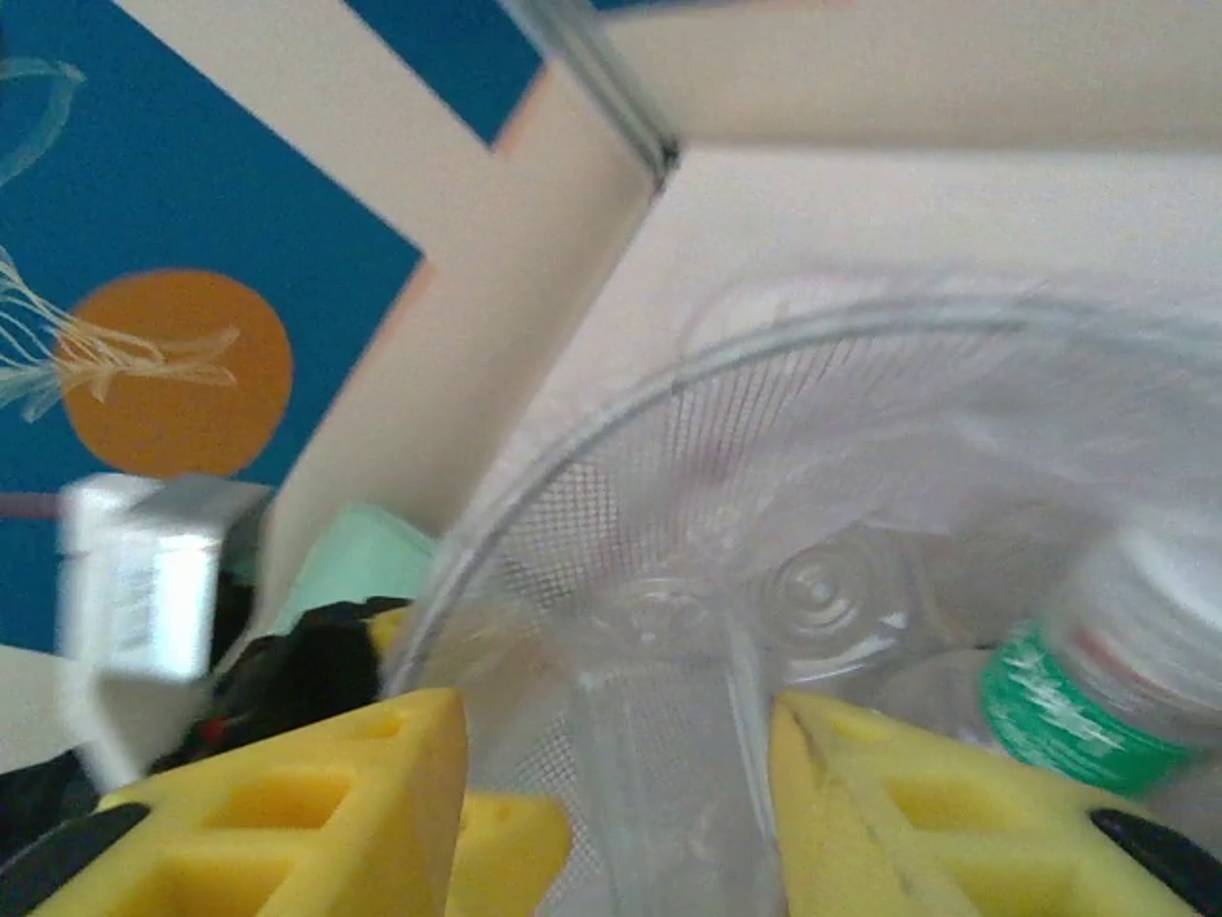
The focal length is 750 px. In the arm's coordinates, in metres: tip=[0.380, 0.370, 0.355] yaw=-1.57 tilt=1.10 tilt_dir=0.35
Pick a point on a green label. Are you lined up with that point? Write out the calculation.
Green label: pixel (1051, 726)
Going straight down, the gripper lands at: (1024, 849)
Gap right in the image ≈ 0.039 m
Gap up in the image ≈ 0.014 m
Image right, in the arm's axes = (cos(yaw), sin(yaw)) = (cos(-1.57), sin(-1.57)) = (0.001, -1.000)
Image up, in the arm's axes = (-sin(yaw), cos(yaw)) = (1.000, 0.001)
Move = gap right · image right + gap up · image up = 0.039 · (0.001, -1.000) + 0.014 · (1.000, 0.001) = (0.014, -0.039) m
Goal = tip + move = (0.380, 0.370) + (0.014, -0.039) = (0.394, 0.331) m
Distance to move = √(0.014² + (-0.039)²) = 0.041 m
Lined up (within 0.02 m)? 0.041 ≥ 0.02, so no
